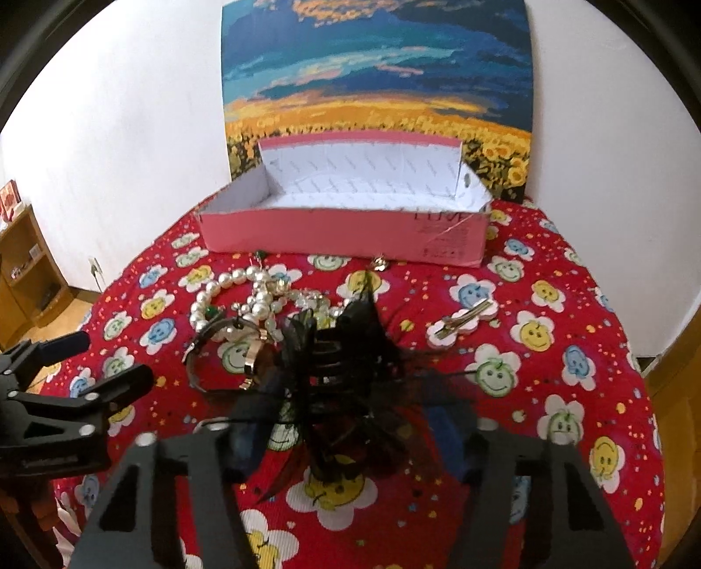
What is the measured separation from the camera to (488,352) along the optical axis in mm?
159

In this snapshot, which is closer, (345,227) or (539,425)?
(539,425)

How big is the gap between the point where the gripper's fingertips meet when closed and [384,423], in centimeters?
3.1

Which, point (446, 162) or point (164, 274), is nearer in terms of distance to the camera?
point (164, 274)

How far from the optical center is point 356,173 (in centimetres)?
34.1

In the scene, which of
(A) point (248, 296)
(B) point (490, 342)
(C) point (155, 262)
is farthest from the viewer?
(C) point (155, 262)

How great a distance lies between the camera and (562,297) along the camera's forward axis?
0.187m

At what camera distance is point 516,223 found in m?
0.289

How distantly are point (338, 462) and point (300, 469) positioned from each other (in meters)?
0.019

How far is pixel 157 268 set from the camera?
0.838ft

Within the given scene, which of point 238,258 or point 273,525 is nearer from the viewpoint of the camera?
point 273,525

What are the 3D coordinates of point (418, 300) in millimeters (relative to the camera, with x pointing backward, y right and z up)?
(-198, 51, 3)

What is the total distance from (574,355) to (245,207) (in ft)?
1.291

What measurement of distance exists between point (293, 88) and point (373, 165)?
0.190m

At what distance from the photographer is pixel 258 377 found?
140 mm

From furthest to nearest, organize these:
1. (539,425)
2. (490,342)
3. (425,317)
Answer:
1. (425,317)
2. (490,342)
3. (539,425)

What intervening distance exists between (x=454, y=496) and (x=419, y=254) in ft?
0.594

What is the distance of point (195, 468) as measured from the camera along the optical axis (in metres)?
0.052

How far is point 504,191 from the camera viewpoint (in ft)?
1.123

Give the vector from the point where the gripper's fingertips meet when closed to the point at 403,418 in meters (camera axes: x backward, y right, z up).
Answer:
(-0.002, 0.027, -0.024)

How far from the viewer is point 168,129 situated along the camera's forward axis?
399mm

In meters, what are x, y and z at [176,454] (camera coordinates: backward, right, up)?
(-0.058, -0.052, -0.045)

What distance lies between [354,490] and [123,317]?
0.863 ft

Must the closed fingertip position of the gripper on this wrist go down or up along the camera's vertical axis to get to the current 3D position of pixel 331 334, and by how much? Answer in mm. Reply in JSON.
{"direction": "up", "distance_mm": 25}

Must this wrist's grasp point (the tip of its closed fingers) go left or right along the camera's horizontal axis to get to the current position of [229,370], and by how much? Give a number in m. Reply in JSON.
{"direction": "left", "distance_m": 0.080}

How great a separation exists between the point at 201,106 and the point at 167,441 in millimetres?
584

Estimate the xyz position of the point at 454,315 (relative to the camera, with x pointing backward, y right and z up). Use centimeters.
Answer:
(-17.7, 7.2, -0.8)
